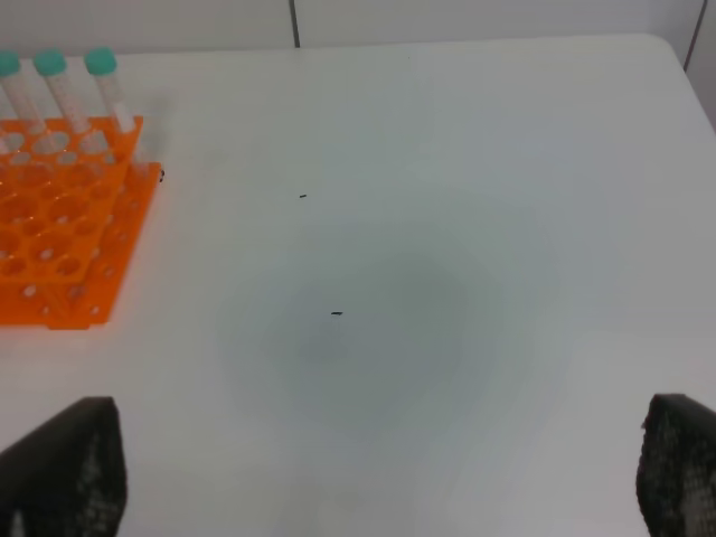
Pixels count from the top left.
I'm curious how wide the teal cap at pixel column 101, row 62 is. Report lengths in m.
Answer: 0.020 m.
What's the z-distance of the graduated test tube at pixel column 13, row 83 from the camera?
Options: 0.726 m | 0.328 m | 0.488 m
Answer: 0.488 m
